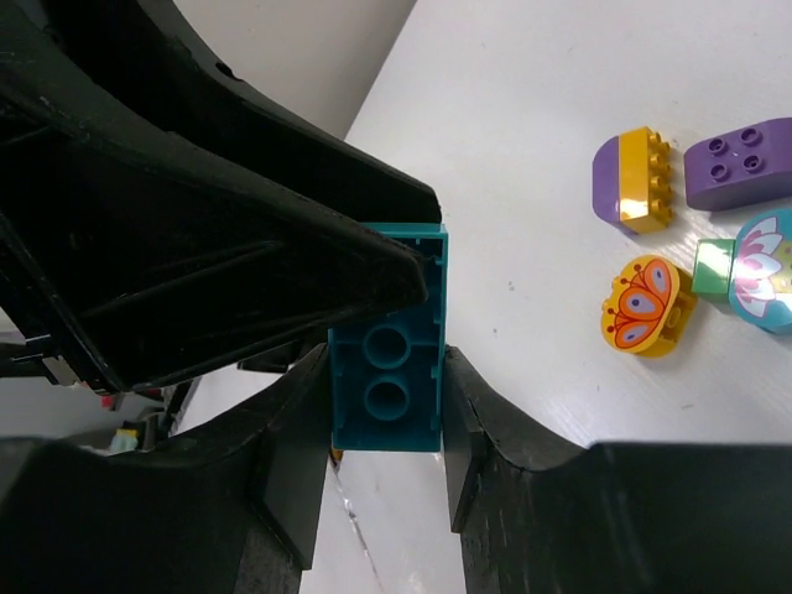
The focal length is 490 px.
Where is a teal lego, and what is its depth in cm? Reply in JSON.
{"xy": [386, 359], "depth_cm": 13.6}
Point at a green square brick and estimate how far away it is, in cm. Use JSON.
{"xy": [713, 253], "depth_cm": 27.2}
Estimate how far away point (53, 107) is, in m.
0.092
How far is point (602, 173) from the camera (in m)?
0.334
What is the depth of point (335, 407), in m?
0.138
